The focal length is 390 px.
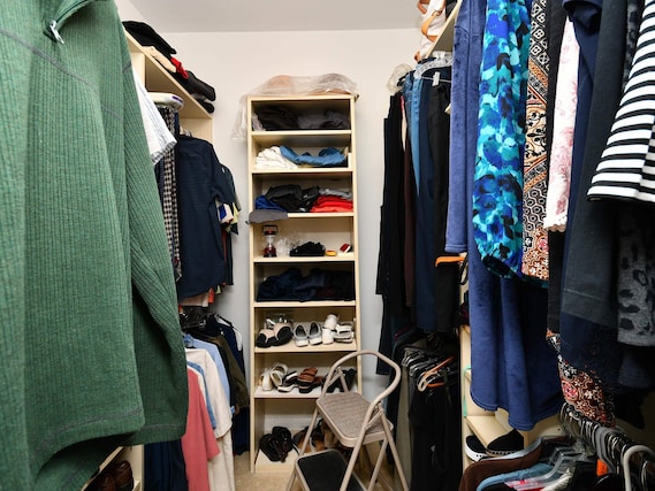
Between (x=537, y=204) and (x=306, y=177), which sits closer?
(x=537, y=204)

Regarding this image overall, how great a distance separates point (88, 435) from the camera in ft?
1.58

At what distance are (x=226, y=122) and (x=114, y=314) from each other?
213 centimetres

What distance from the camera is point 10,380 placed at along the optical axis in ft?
1.22

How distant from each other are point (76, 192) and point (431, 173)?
43.6 inches

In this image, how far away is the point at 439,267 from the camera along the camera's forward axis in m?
1.27

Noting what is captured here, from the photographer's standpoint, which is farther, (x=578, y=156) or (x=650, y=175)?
(x=578, y=156)

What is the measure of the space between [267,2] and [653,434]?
2.38 metres

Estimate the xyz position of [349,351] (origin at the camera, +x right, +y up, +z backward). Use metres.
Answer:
(0.13, -0.60, -2.24)

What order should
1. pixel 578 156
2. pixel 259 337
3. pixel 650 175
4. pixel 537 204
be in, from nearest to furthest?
pixel 650 175 < pixel 578 156 < pixel 537 204 < pixel 259 337

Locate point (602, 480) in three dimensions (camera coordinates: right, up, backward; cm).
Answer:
(52, -44, -74)

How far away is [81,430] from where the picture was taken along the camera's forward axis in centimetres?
48

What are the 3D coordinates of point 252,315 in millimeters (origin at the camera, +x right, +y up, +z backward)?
(-414, -388, -2164)

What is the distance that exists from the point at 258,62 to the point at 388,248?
4.87ft

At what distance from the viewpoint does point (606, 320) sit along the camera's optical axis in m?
0.43

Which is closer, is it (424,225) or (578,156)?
(578,156)

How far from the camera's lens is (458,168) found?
93 centimetres

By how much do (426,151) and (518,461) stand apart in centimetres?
96

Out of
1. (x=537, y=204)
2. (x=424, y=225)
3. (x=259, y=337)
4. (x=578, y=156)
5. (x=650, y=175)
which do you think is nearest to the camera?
(x=650, y=175)

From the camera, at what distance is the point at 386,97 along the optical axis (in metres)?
2.41

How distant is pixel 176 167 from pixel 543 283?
157cm

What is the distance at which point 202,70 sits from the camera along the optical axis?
95.4 inches

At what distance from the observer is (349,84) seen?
213cm
